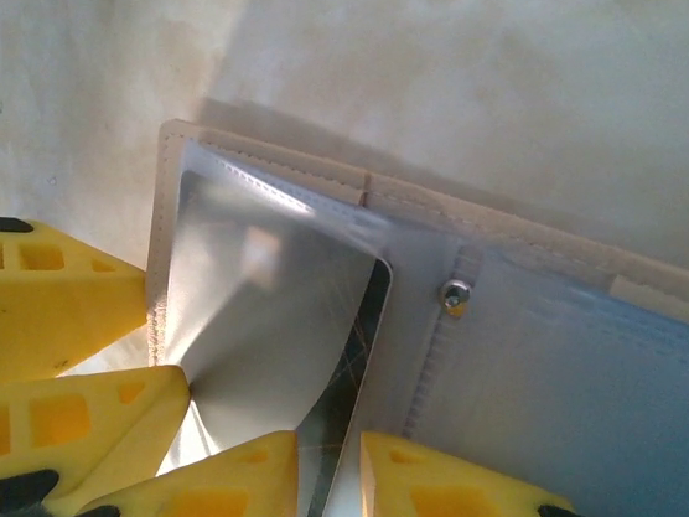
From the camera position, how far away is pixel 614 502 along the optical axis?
2.88 inches

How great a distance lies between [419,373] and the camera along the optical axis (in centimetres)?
8.8

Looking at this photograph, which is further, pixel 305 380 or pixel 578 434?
pixel 305 380

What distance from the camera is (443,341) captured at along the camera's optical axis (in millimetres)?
86

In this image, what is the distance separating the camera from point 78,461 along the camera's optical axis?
0.084 meters

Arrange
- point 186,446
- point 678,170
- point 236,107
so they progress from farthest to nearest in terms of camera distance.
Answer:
point 186,446 → point 236,107 → point 678,170

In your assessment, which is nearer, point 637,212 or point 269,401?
point 637,212

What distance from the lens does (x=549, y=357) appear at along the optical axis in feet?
0.254

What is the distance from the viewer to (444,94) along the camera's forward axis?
0.274 ft

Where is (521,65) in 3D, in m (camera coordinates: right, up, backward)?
(0.027, 0.029, -0.075)

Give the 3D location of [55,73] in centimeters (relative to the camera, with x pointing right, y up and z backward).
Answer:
(-10.4, 6.6, -17.2)

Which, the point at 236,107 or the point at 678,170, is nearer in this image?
the point at 678,170

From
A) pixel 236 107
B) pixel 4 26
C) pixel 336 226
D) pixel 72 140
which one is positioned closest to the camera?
pixel 336 226

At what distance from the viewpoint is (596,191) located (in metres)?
0.071

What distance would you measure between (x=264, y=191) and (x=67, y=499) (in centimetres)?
6.8

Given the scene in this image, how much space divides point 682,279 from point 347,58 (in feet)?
0.220

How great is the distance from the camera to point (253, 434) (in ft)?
0.372

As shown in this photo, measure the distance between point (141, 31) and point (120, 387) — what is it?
0.098m

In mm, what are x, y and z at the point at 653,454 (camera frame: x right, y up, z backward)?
(44, -28, -69)

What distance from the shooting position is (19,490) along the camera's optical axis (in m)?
0.076

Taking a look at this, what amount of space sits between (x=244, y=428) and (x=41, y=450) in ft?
0.147

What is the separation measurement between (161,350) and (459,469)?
3.83 inches

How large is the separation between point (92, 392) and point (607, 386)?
0.306 ft
